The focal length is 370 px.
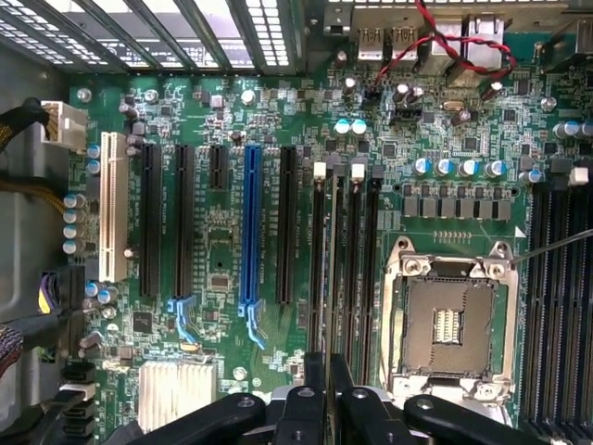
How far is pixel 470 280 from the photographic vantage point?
0.687ft

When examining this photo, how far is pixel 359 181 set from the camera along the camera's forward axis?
199mm

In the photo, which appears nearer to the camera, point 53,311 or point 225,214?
point 53,311

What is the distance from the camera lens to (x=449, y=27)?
179 millimetres

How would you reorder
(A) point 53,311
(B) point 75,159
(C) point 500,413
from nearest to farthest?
1. (A) point 53,311
2. (C) point 500,413
3. (B) point 75,159

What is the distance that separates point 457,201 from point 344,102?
8.7 cm

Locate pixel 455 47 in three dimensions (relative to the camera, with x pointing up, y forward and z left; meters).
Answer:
(0.089, 0.179, -0.079)

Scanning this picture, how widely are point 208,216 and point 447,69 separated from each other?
0.160 metres

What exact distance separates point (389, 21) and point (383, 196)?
92 mm

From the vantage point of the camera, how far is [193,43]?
0.180m

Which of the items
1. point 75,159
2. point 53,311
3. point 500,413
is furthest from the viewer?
point 75,159

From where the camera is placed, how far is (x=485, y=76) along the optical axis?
194 mm

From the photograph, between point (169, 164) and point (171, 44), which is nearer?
point (171, 44)

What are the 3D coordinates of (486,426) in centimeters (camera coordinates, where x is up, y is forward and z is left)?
(-5.1, 9.1, -4.8)

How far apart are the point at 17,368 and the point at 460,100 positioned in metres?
0.295

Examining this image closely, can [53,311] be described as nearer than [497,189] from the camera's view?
Yes

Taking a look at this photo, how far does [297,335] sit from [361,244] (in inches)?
2.62

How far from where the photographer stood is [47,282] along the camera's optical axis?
0.197 meters

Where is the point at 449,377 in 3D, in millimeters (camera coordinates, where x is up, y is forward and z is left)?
(-89, 212, -90)

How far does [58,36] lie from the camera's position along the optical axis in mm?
174

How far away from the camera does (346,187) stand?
0.211 meters

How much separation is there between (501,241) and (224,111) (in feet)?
0.586

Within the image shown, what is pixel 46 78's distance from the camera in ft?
0.694
